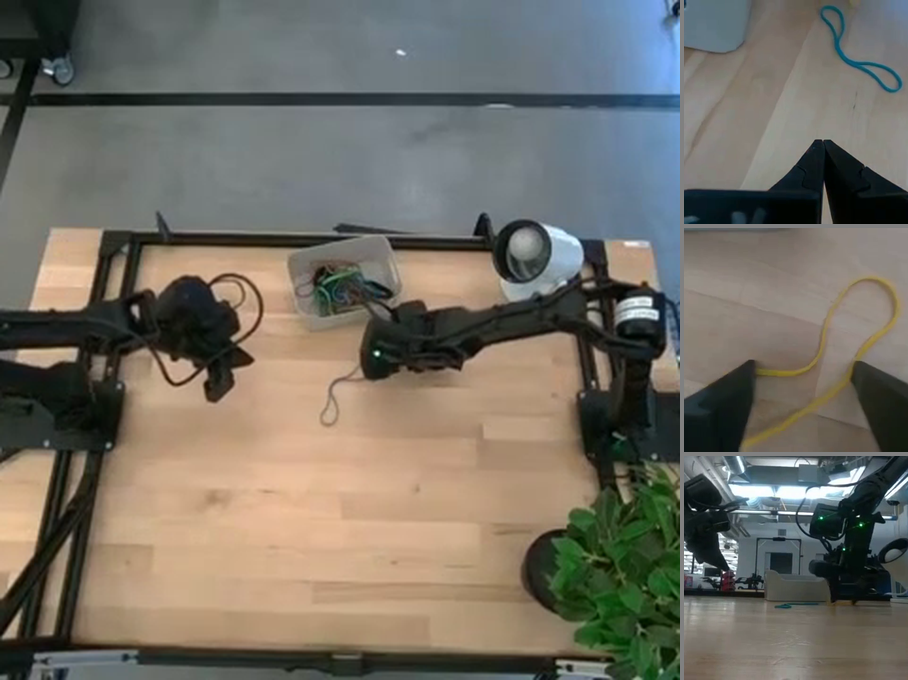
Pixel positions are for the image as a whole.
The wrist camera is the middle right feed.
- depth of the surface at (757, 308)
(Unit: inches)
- Approximately 3.3 inches.
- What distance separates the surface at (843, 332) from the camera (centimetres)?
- 8.6 centimetres or so.
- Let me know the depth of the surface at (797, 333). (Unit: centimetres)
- I'd estimate 8.5 centimetres.
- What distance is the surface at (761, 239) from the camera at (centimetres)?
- Maybe 8.5 centimetres.
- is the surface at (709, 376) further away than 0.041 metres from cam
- yes
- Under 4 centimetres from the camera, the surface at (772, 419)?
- no
